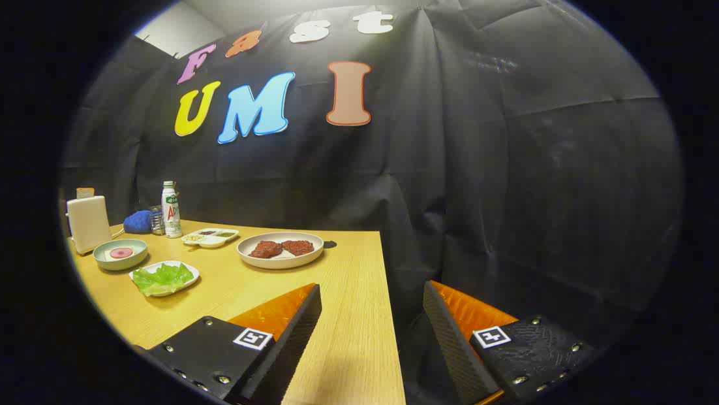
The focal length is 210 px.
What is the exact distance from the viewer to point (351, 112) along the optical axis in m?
0.657

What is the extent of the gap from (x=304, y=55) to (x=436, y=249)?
1.027m

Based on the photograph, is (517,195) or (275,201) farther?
(275,201)

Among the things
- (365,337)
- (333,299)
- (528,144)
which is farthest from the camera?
(528,144)

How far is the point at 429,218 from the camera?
0.652 m

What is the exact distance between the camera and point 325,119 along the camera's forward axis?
26.68 inches

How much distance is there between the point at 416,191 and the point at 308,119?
468mm

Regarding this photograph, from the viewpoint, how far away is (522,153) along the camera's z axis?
0.458 metres

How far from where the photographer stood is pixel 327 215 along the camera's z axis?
28.15 inches

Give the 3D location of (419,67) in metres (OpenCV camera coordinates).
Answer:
(0.185, -0.506, 0.528)

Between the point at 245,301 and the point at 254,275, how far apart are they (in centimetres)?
10.0

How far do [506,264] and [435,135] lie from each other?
51.4cm

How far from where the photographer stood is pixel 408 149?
2.087 ft

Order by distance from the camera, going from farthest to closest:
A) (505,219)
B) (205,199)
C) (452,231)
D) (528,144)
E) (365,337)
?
(205,199) > (452,231) > (505,219) > (528,144) > (365,337)

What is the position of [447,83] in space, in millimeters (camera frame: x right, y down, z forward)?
(267, -423, 508)

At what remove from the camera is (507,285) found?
1.605 feet

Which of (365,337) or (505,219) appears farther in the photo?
(505,219)

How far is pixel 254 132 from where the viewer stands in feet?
2.333

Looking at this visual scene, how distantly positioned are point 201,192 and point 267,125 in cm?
48.2

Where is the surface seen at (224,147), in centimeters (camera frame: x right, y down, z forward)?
(-59.1, -26.4, 73.7)

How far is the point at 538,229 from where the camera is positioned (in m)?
0.442

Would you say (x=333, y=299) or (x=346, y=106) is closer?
(x=333, y=299)

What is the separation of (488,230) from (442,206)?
0.179m
